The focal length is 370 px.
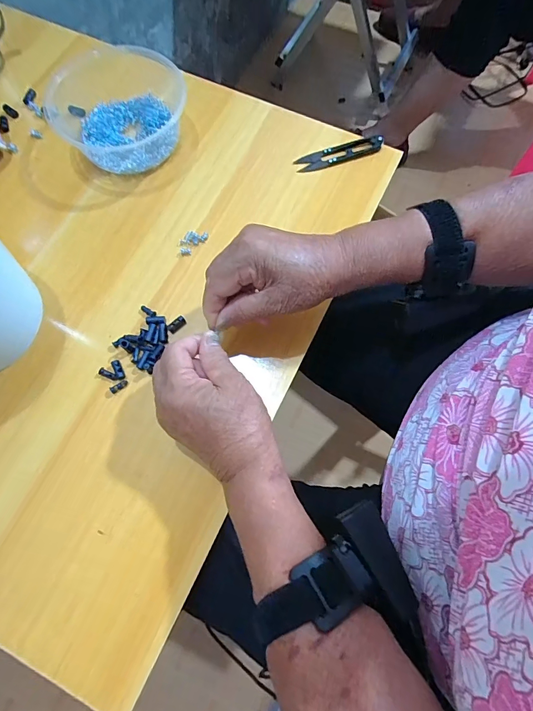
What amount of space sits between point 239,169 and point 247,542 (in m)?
0.379

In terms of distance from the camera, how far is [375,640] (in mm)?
209

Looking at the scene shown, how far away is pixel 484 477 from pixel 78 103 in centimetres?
56.1

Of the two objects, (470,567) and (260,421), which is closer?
(470,567)

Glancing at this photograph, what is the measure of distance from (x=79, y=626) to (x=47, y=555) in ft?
0.201

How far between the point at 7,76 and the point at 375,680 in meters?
0.718

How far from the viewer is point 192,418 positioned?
27.2 centimetres

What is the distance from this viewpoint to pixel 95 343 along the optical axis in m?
0.366

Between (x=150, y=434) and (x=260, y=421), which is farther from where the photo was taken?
(x=150, y=434)

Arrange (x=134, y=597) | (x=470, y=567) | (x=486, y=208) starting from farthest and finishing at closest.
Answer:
(x=134, y=597) > (x=486, y=208) > (x=470, y=567)

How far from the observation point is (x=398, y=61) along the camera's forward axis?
1.124m

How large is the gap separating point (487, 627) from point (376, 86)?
1.255 metres

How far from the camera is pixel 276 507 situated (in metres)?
0.244

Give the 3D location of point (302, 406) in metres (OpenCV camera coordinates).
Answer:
(0.081, 0.113, 0.830)

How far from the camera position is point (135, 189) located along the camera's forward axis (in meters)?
0.412

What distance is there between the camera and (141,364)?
354 mm

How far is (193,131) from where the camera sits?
42.7 cm

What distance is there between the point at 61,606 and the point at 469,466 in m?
0.328

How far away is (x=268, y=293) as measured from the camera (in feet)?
0.954

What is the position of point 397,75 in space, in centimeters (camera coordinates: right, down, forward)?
(38.8, -83.2, 111.1)

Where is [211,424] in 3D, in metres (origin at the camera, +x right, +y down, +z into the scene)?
(-0.039, 0.050, 0.268)

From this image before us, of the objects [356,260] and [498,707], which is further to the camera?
[356,260]

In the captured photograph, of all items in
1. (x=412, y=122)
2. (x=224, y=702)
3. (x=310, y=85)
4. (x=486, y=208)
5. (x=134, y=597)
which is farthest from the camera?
(x=310, y=85)
